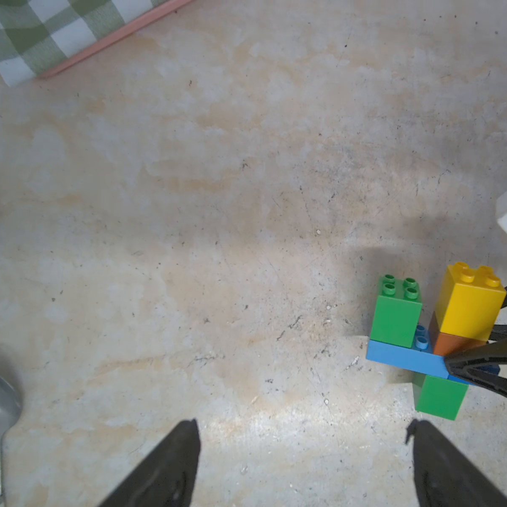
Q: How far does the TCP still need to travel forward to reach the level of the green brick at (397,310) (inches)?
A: approx. 3.8 in
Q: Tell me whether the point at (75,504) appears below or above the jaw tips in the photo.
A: below
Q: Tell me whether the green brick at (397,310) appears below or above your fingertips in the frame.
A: above
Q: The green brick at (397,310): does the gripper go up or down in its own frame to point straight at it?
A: down
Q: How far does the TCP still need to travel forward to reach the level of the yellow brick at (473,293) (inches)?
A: approx. 3.4 in
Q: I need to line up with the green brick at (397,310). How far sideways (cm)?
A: right by 6.8 cm
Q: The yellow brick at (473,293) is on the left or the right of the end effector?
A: right
